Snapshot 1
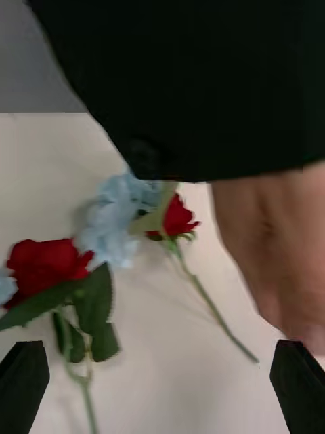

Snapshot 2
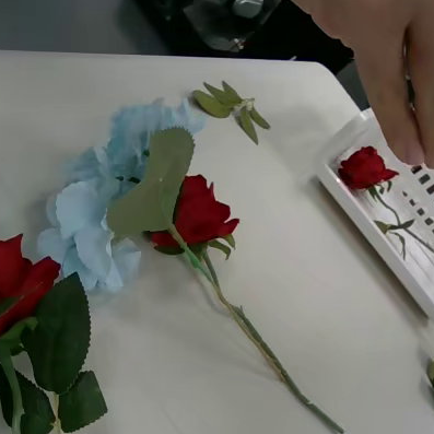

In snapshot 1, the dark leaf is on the left.
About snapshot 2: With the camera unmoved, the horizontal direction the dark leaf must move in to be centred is right.
